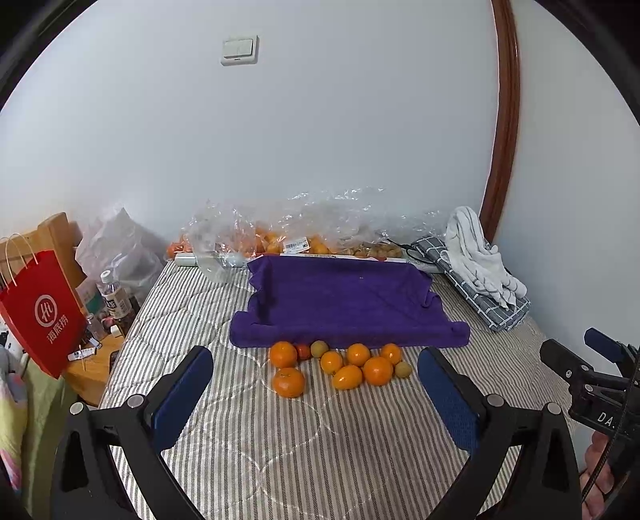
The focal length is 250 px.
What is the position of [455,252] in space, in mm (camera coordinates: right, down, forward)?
(330, -58, 517)

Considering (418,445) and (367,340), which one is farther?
(367,340)

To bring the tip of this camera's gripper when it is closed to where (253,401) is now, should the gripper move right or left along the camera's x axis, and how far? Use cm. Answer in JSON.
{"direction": "left", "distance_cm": 7.9}

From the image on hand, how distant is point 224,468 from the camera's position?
0.196m

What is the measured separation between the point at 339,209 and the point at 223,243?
283 millimetres

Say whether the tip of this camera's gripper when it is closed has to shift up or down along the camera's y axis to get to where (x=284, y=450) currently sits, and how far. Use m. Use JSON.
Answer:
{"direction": "down", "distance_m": 0.161}

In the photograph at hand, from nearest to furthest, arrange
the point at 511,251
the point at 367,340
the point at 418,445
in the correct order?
the point at 418,445
the point at 367,340
the point at 511,251

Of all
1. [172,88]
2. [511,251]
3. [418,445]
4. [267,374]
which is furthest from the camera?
[511,251]

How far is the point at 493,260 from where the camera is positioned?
447 millimetres

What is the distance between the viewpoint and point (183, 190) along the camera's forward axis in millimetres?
556

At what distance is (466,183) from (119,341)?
1.108 m

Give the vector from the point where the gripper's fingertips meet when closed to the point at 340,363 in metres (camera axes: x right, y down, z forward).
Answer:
(0.033, 0.082, 0.186)

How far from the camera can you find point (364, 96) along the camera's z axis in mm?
478

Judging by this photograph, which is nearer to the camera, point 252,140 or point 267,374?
point 267,374

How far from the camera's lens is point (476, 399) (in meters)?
0.065

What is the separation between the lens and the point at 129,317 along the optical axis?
1.519 ft

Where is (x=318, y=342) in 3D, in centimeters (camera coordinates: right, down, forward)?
(0.3, 9.4, 34.4)

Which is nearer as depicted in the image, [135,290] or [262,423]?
[262,423]

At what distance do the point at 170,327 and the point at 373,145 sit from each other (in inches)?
24.01

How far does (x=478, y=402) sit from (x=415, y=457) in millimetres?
241

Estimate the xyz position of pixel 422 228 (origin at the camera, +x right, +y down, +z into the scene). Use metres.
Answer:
(0.264, -0.121, 0.566)

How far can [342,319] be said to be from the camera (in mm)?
411

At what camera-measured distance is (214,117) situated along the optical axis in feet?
1.534

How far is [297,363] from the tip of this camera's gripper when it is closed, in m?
0.226

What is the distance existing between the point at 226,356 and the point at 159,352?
0.375 feet

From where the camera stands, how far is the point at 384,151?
1.854 feet

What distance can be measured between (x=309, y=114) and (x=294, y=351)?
1.707 feet
